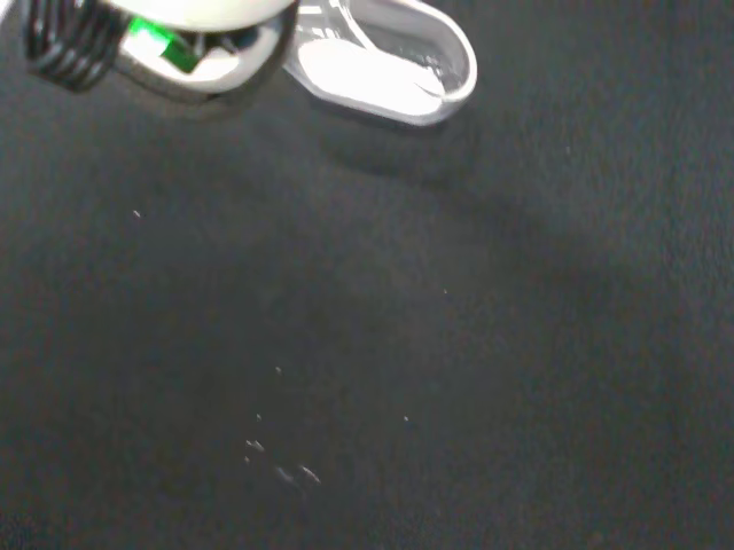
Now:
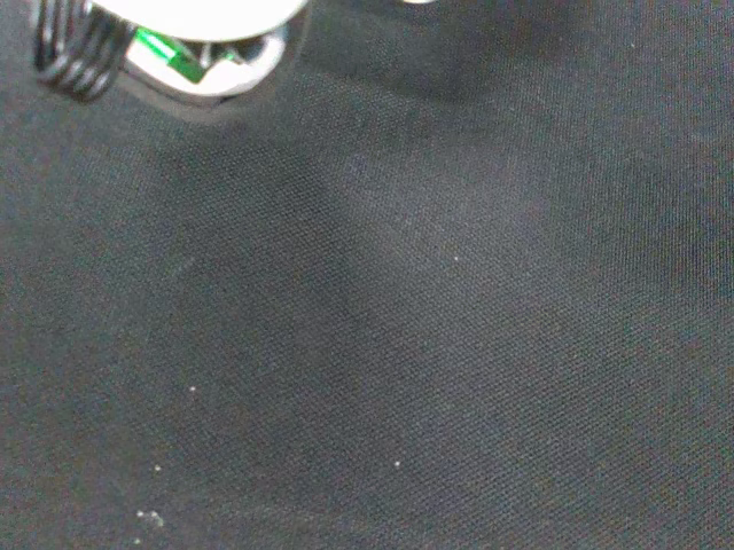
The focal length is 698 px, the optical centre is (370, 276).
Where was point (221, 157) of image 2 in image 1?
[293, 223]
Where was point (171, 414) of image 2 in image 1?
[265, 386]
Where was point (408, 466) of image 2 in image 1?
[414, 423]
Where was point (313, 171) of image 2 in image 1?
[352, 233]
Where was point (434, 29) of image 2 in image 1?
[432, 137]
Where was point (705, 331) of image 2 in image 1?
[612, 342]
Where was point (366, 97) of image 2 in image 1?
[387, 184]
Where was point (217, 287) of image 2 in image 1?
[292, 307]
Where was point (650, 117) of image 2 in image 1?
[579, 198]
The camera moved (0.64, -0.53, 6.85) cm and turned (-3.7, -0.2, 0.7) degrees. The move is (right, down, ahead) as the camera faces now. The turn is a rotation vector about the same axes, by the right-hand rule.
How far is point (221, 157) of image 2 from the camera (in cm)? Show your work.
Match in image 1: (293, 223)
Lens distortion: small
Without the rotation = (293, 223) rotated by (3.7, 0.2, -0.7) degrees = (294, 178)
Shift in x = 294 - 221 = 73 px
Pixels from centre = 294 - 370 = -76 px
Depth = (focal length * move right - pixels from centre * move ahead) / shift = (698 * 0.64 - (-76) * 6.85) / 73 = (446.72 - (-520.6)) / 73 = 967.32 / 73 = 13.3 cm
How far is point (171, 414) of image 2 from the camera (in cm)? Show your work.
Match in image 1: (265, 386)
Lens distortion: small
Without the rotation = (265, 386) rotated by (3.7, 0.2, -0.7) degrees = (269, 341)
Shift in x = 269 - 171 = 98 px
Pixels from centre = 269 - 370 = -101 px
Depth = (focal length * move right - pixels from centre * move ahead) / shift = (698 * 0.64 - (-101) * 6.85) / 98 = (446.72 - (-691.85)) / 98 = 1138.57 / 98 = 11.6 cm
